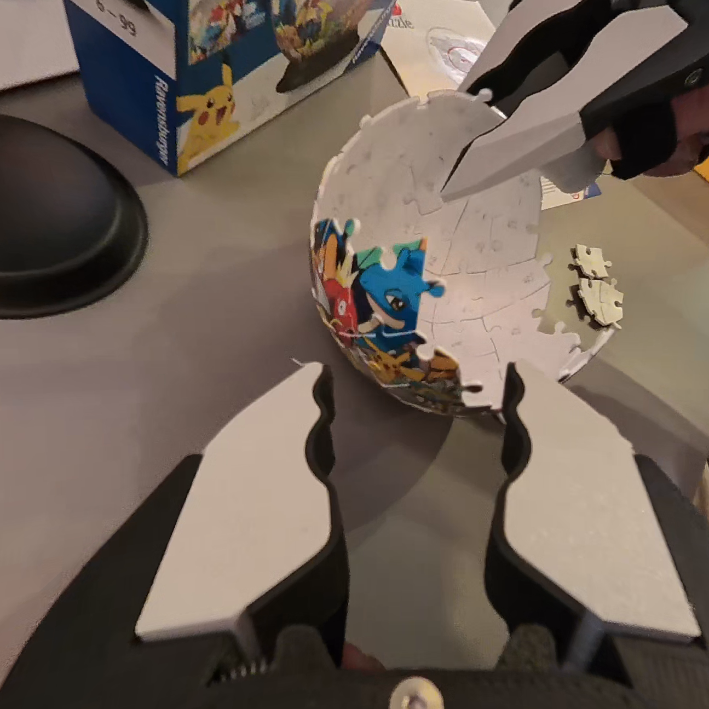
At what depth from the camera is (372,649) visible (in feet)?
0.549

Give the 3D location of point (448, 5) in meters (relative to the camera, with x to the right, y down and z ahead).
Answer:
(0.086, -0.288, 0.398)

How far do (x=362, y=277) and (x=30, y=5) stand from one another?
0.728 feet

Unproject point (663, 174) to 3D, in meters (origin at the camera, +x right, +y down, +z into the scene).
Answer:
(0.167, -0.094, 0.224)

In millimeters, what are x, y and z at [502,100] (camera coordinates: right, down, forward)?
(72, -115, 210)

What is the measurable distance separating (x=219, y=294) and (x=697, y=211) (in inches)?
18.97

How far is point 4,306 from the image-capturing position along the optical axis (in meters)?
0.184

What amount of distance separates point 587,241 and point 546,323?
104mm

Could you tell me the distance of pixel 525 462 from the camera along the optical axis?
8.3 cm

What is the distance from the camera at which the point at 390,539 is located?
189mm

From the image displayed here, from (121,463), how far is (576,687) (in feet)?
0.557

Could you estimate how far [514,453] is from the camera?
94 millimetres

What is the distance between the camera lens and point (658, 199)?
1.325 ft

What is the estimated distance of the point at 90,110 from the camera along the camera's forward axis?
23.7 centimetres

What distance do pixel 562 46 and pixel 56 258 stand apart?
0.221 metres

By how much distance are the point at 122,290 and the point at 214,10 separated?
0.111 m

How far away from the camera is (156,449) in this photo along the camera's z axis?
7.06 inches

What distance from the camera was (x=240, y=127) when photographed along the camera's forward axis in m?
0.250
